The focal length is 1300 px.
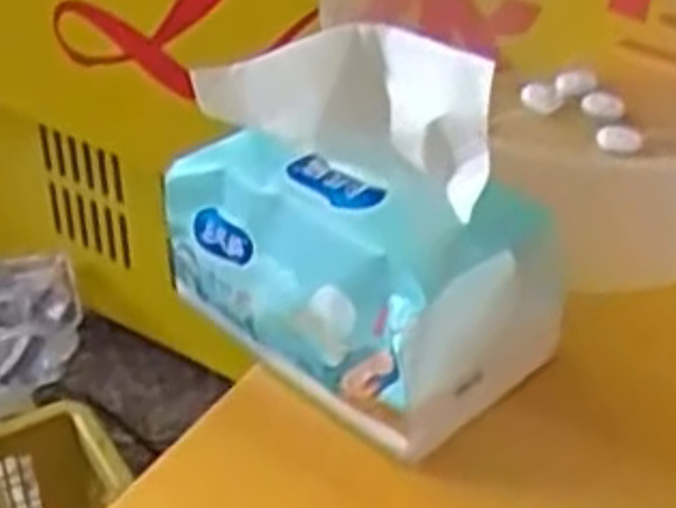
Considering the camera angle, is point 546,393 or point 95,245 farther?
point 95,245

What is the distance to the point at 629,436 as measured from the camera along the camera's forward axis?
0.517m

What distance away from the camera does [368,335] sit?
48.1cm

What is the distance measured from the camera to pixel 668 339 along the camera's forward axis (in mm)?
554

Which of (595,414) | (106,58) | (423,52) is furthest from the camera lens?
(106,58)

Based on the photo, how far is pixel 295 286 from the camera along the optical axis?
1.627ft

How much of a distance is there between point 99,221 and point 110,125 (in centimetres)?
19.5

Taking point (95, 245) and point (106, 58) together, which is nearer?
point (106, 58)

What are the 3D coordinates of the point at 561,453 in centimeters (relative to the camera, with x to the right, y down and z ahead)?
(8.7, 7.8, 50.8)

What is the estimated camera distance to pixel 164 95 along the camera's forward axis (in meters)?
0.995

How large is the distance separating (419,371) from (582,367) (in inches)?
3.81

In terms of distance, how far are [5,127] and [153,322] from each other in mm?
243

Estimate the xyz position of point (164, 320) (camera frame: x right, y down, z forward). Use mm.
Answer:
(-169, 64, 1267)

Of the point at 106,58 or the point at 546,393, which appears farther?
the point at 106,58

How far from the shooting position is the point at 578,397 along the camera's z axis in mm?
529

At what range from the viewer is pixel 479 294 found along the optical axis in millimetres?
483

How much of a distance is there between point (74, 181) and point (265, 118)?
0.699 metres

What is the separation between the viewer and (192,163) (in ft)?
1.743

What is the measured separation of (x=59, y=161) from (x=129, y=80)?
0.195 meters

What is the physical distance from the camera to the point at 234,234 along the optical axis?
0.519 m

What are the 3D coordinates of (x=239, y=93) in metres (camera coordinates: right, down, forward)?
(-0.038, -0.062, 0.501)

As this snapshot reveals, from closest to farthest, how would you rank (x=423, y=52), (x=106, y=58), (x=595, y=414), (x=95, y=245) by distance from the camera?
1. (x=423, y=52)
2. (x=595, y=414)
3. (x=106, y=58)
4. (x=95, y=245)

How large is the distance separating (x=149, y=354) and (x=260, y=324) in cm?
78.7
